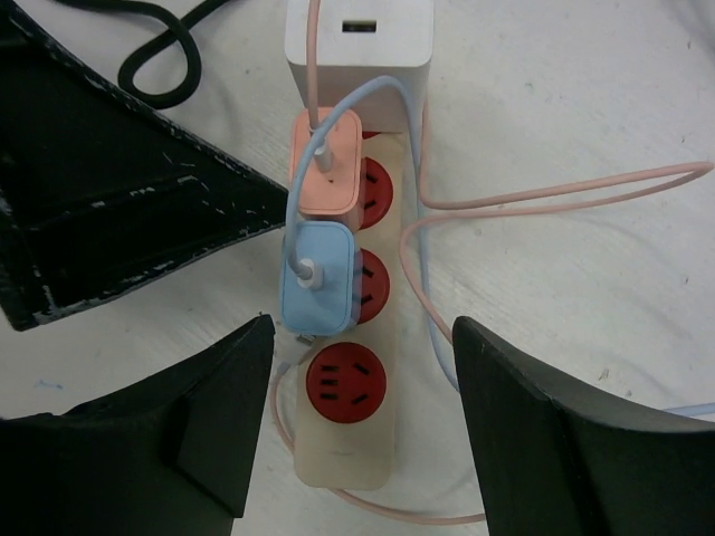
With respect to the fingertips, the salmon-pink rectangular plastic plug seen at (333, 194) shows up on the left side of the frame.
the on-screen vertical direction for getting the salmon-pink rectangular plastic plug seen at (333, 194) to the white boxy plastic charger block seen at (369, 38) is up
